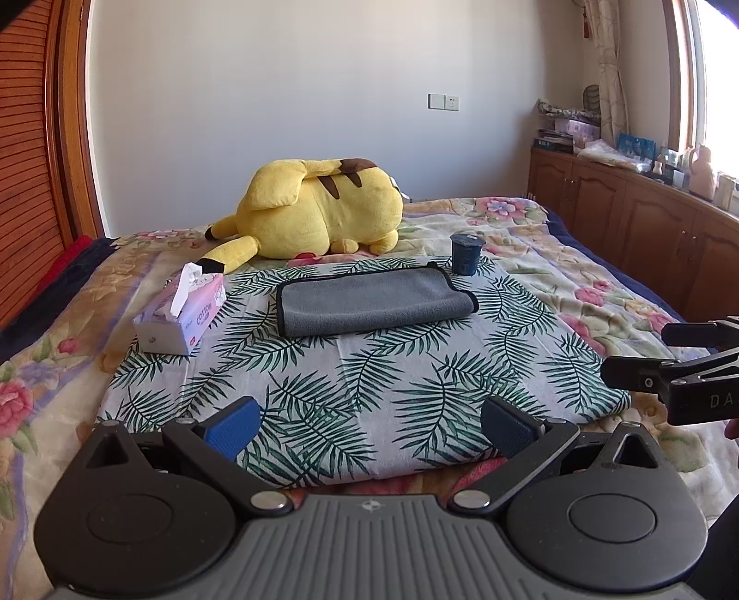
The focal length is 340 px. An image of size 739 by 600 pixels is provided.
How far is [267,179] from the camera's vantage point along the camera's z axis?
65.4cm

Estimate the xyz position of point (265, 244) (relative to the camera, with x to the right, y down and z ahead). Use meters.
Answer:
(-0.227, -0.160, 0.694)

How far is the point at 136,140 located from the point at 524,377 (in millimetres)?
1938

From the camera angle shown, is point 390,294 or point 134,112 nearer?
point 390,294

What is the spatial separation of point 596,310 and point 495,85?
159.3 centimetres

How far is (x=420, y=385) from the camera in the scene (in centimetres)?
38.3

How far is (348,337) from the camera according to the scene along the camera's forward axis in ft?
1.518

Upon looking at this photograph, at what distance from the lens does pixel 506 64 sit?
141.8cm

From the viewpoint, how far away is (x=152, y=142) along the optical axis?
1.316 metres

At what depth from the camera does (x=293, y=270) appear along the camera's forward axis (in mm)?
644

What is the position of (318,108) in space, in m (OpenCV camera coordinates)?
(-0.267, -1.034, 1.438)

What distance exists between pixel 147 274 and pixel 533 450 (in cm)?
79.6

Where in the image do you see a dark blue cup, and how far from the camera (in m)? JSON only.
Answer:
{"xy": [467, 254], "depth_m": 0.614}

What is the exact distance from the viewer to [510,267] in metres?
0.727

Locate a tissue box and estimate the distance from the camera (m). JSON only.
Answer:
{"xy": [183, 314], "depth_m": 0.407}

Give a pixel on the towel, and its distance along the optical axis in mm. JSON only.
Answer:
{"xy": [374, 303], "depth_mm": 522}

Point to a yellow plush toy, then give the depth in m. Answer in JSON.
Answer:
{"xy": [319, 214], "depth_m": 0.722}

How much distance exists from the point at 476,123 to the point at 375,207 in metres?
1.317

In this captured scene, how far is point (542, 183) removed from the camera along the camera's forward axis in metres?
1.698

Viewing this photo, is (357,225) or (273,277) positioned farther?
(357,225)

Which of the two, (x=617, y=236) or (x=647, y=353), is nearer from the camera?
(x=647, y=353)
